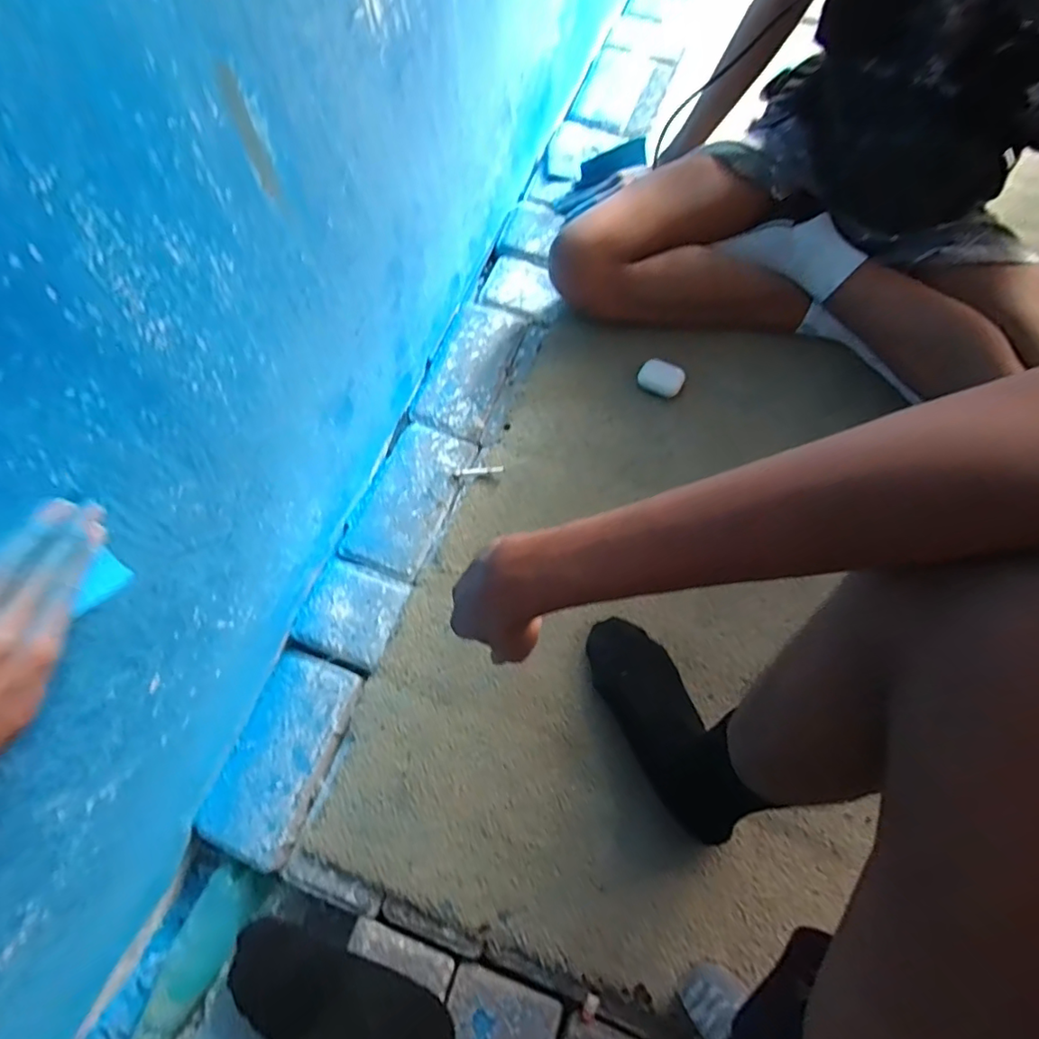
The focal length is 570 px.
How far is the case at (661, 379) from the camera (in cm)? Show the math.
Edges: (638, 370), (682, 388)
Physical span ≈ 6.6 cm
Apparent span = √((682 - 638)² + (388 - 370)²) = 48 px
Distance = focal length · physical span / apparent span = 570 · 6.6 / 48 = 78.4 cm
